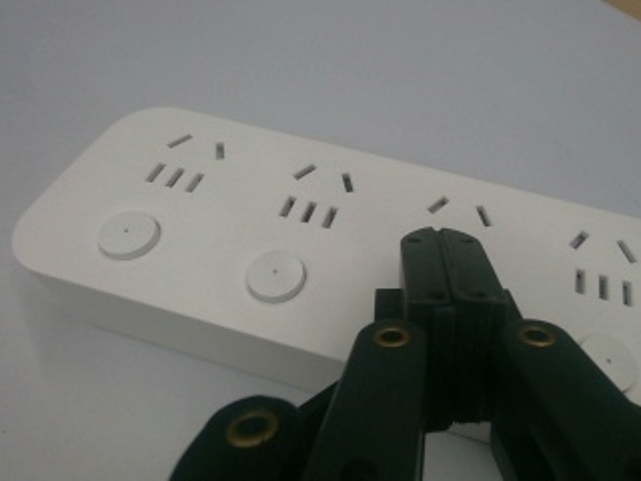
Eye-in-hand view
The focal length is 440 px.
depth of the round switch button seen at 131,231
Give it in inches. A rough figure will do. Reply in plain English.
The round switch button seen at 131,231 is at a depth of 5 in.
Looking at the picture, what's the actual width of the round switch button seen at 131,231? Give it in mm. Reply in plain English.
The round switch button seen at 131,231 is roughly 16 mm across.
